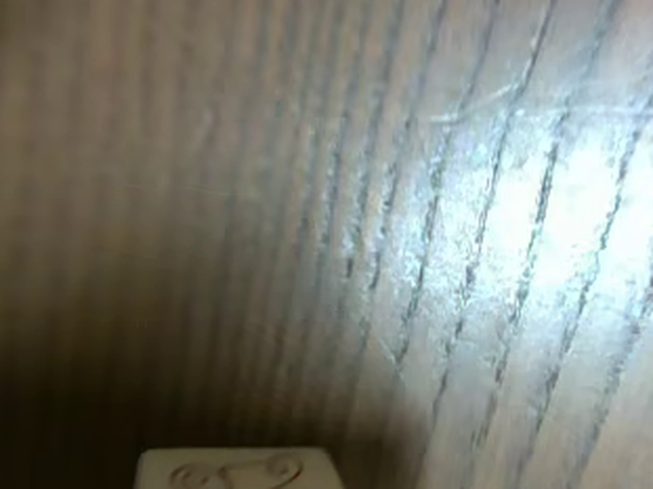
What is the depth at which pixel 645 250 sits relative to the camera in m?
0.110

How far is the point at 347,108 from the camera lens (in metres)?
0.097

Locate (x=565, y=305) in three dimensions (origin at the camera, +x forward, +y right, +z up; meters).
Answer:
(0.109, 0.036, -0.009)

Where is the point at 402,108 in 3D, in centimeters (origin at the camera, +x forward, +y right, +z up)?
(9.8, 1.0, 1.9)

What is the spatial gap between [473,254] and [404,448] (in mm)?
32

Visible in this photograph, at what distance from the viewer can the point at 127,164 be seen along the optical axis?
9.1cm

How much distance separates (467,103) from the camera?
0.328 ft

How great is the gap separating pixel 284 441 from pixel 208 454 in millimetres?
12

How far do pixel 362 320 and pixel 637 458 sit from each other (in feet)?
0.174

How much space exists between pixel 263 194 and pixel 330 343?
0.96 inches

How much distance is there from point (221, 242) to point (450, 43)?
0.136 ft

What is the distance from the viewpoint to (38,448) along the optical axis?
9.5cm

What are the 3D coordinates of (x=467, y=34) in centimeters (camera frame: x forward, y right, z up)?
(9.8, 1.9, 2.8)

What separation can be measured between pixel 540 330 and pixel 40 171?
0.253 ft

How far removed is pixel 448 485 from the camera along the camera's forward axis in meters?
0.110

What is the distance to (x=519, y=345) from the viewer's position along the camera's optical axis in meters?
0.109

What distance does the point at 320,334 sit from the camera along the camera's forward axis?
0.333 ft

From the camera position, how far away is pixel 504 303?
0.350 ft
